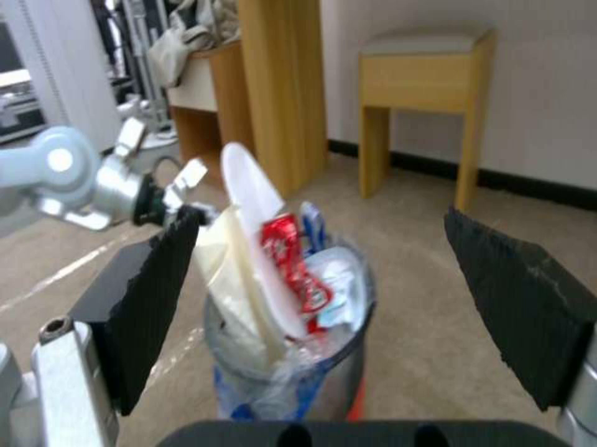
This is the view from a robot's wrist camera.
Of the two, the spot at 553,189 and the bin @ 347,373, which one is farther back?

The spot at 553,189

Need depth of the spot at 354,174 from the camera. In mm, please.

1287 millimeters

How far is the bin @ 347,373 to the spot at 115,192 in mm?

382 millimeters

How far into the scene is the spot at 73,277, counting from the camera in mm?

1003 millimeters

What distance is the spot at 86,346 from the camera at in mm?

66 millimeters

Where along the depth axis is the spot at 472,358, counting from the camera in mm?

606 millimeters

distance from camera to the spot at 115,192 in mm?

450 millimeters

